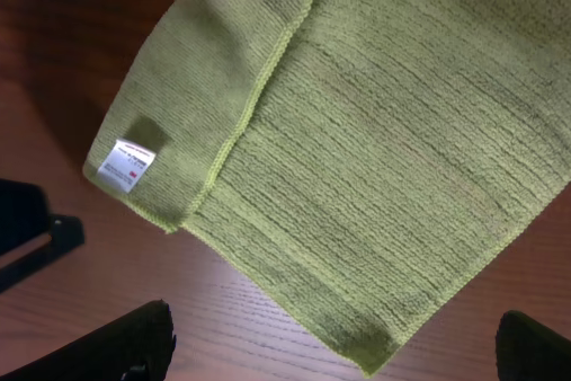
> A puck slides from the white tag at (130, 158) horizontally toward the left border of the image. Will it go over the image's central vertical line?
no
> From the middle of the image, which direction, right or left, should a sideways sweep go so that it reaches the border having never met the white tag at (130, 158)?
right
